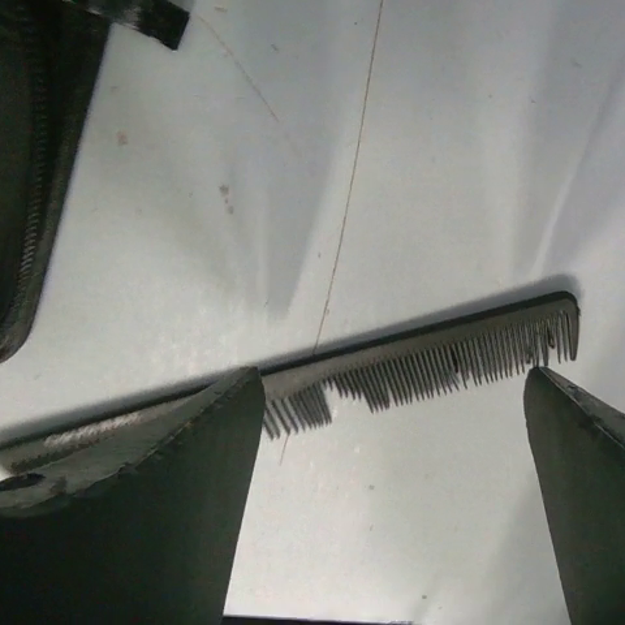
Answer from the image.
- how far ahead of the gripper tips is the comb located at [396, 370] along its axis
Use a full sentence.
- Looking down the gripper's axis, the fingertips are behind the comb located at [396, 370] by 1.6 centimeters.
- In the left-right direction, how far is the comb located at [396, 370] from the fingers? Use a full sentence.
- With respect to the gripper tips, the lateral displacement of the comb located at [396, 370] is 0.1 centimeters right.
